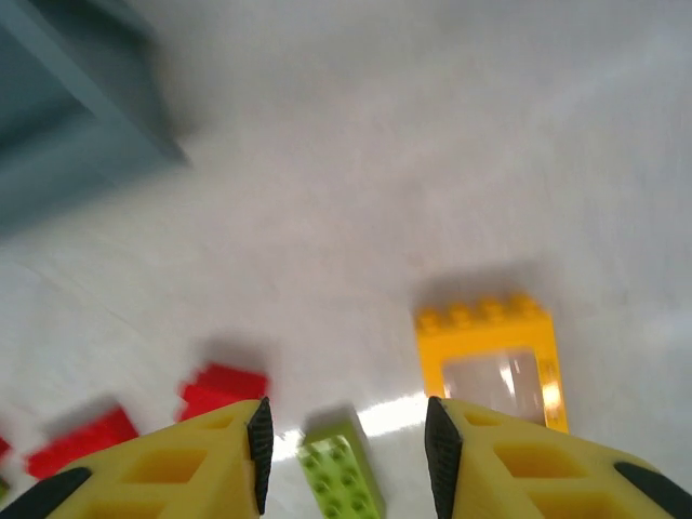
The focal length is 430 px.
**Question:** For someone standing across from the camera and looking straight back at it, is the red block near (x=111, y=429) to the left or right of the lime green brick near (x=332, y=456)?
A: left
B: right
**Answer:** B

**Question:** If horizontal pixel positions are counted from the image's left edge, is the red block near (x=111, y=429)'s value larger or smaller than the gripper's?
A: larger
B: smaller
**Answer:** B

